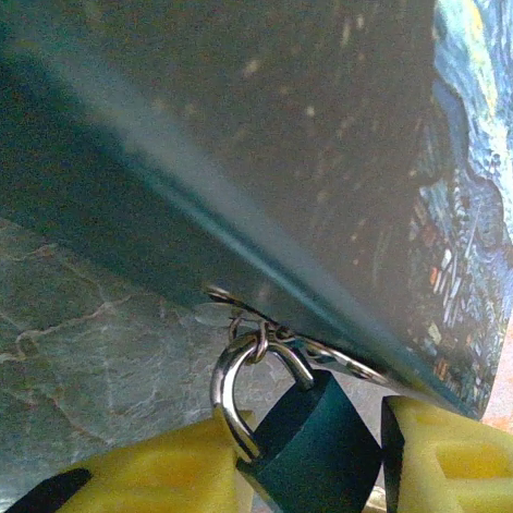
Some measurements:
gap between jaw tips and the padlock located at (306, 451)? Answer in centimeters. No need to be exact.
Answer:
2
